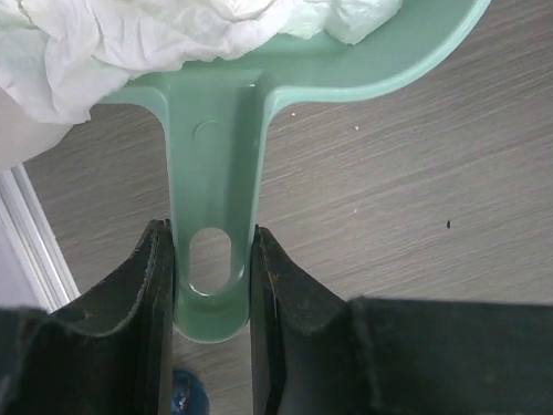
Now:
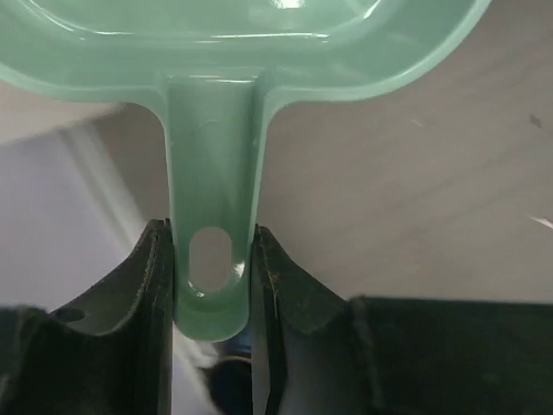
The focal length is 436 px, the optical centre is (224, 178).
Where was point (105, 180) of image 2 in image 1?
[11, 214]
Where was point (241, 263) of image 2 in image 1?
moved
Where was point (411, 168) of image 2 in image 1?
[335, 244]
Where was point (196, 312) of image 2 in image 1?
moved
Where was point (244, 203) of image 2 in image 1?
moved
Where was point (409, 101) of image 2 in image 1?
[343, 183]
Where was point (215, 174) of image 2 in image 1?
moved
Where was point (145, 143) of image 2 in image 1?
[65, 181]
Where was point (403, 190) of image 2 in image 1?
[324, 263]
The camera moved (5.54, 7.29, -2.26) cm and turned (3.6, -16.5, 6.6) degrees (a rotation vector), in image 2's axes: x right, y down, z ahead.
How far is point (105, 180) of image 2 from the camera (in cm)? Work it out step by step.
Same point in image 1: (11, 214)
Lens distortion: small
With the camera's turn undone = (11, 214) rotated by (-3.6, 16.5, -6.6) degrees = (156, 253)
Parallax in y = 253 - 180 = 73 px
Pixels from centre = 253 - 178 = 75 px
Depth = (focal length * move down - pixels from centre * move ahead) / parallax = (436 * 7.29 - 75 * (-2.26)) / 73 = (3178.44 - (-169.5)) / 73 = 3347.94 / 73 = 45.9 cm
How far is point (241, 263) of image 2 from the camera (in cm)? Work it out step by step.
Same point in image 1: it moved, so can't triangulate
Depth by eye ~ 13.0 cm
